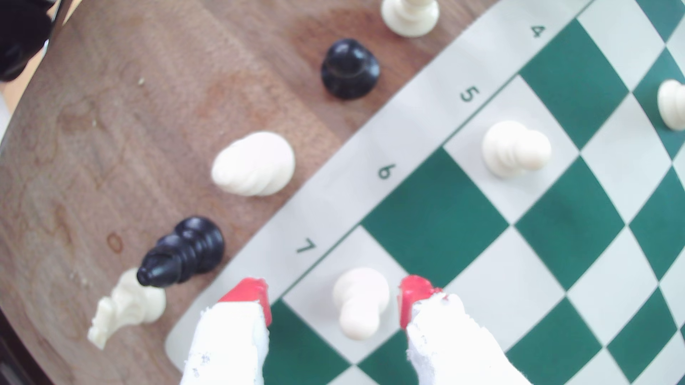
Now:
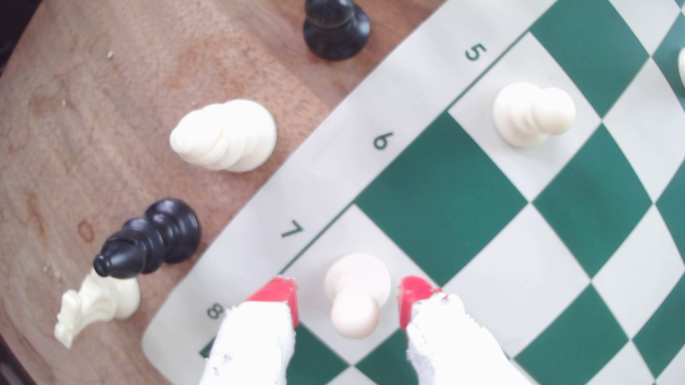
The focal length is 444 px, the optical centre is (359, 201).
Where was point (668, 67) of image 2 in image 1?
[647, 101]
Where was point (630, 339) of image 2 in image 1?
[604, 346]
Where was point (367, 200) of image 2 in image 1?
[371, 222]
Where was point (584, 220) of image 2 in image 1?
[561, 240]
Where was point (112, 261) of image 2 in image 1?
[153, 273]
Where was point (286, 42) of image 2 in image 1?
[305, 81]
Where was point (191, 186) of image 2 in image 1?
[217, 205]
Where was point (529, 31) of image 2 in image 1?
[518, 74]
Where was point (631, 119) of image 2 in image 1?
[609, 150]
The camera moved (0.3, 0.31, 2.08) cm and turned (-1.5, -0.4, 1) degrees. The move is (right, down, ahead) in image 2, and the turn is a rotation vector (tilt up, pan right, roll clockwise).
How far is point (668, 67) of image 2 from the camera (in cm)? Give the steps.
Match in image 1: (647, 101)
Lens distortion: too large to triangulate
Depth by eye ≈ 11.2 cm
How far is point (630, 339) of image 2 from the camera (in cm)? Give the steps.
Match in image 1: (604, 346)
Lens distortion: too large to triangulate
Depth by eye ≈ 12.8 cm
